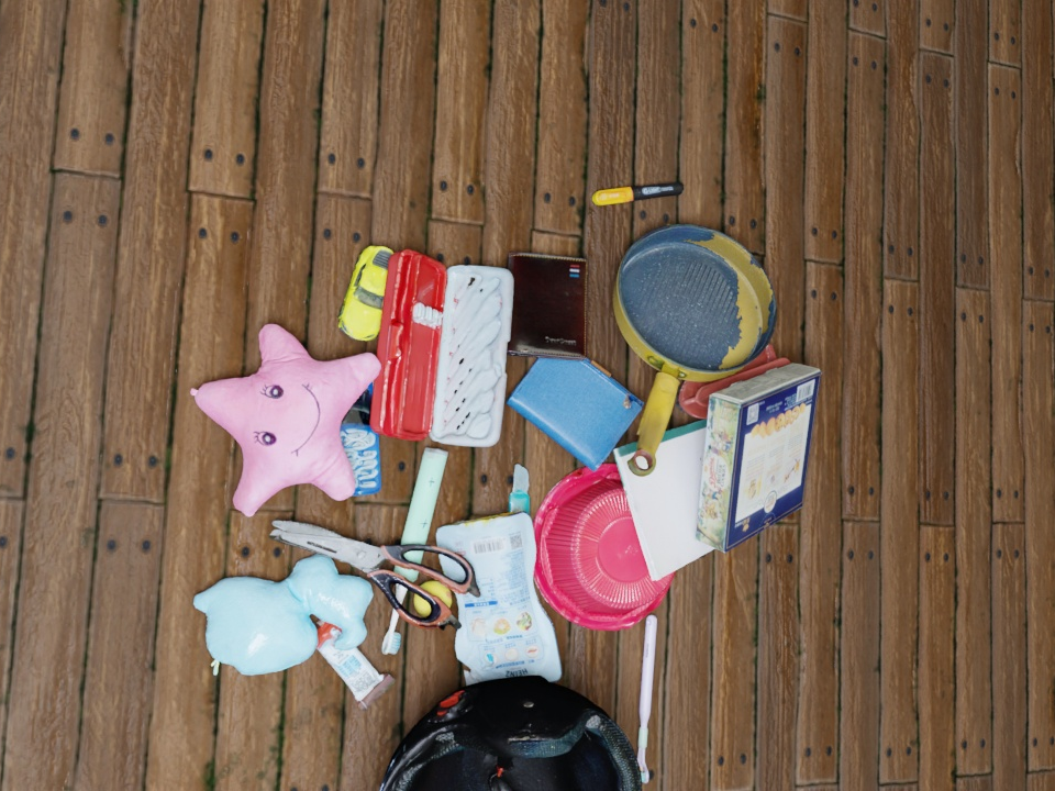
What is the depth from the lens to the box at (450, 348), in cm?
109.2
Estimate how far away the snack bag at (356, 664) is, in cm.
104.6
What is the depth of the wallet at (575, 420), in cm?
115.7
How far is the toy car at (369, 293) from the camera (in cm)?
108.2
